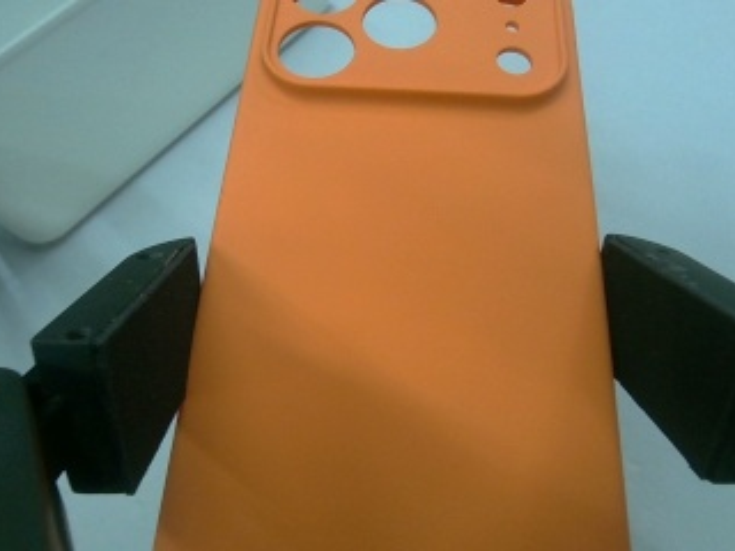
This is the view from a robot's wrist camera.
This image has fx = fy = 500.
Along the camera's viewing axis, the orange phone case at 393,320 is 3.4 inches out.
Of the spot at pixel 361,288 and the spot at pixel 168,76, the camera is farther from the spot at pixel 168,76.
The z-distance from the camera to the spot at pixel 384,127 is 3.8 inches.
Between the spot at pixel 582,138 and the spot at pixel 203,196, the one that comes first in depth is the spot at pixel 582,138.
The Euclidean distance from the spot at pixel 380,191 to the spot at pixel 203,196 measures 8.4 inches.
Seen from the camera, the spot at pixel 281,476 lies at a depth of 3.1 inches.
